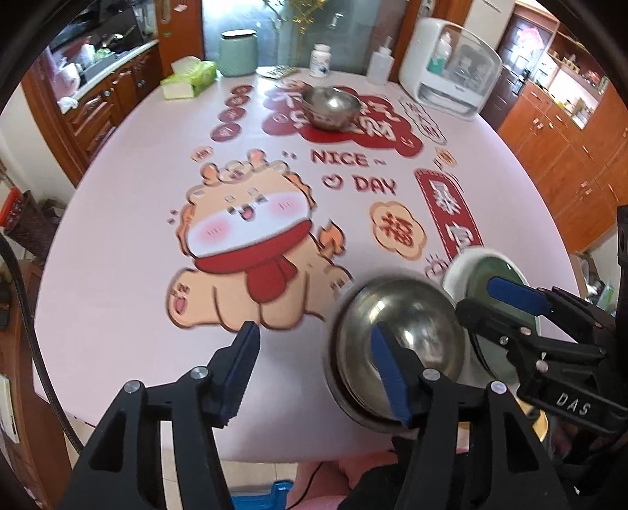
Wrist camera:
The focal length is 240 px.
What's the camera depth reading for the spot at (367,372)? (Unit: metres) Number only.

0.168

Which is the more faraway one, the spot at (218,399) or the spot at (234,195)?

spot at (234,195)

Quick check: how far is the spot at (367,372) from the spot at (148,352)? (Unit: metres) Number only.

0.220

Answer this for the image: the spot at (138,385) closer to the camera than the spot at (349,264)? Yes or no?

yes

How much distance lies between the spot at (138,385) and the spot at (413,154), point to point? (Unit: metres) Number only.

0.492

How far is the spot at (218,399) located from the spot at (234,195)? (Unit: metres) Number only.

0.280

Let me know the depth of the spot at (148,352). (Unit: metres) Number only.

0.202

Distance of the spot at (413,154) from the lens? (Unit: metres) Number only.

0.397

